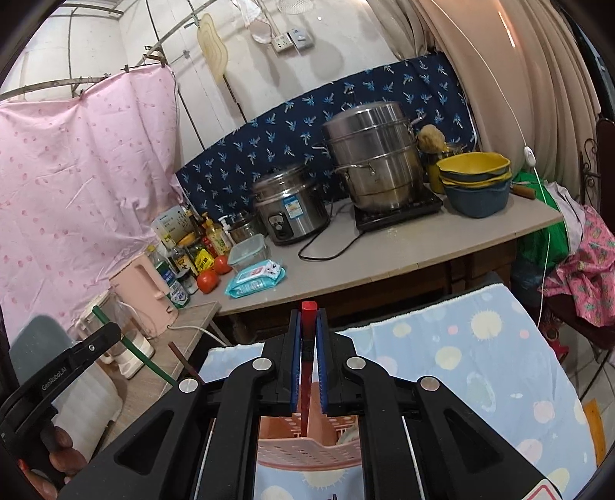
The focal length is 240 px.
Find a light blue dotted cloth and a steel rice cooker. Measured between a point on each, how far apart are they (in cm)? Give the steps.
Light blue dotted cloth: at (477, 340), depth ≈ 29.8 cm
Steel rice cooker: at (289, 204), depth ≈ 79.9 cm
Offset across the image ≈ 46.6 cm
Depth offset = 79.9 - 29.8 = 50.1 cm
Total distance = √(offset across the image² + depth offset²) = √(46.6² + 50.1²) = 68.4 cm
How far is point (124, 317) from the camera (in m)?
0.56
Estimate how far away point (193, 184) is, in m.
1.12
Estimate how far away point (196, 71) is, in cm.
87.1
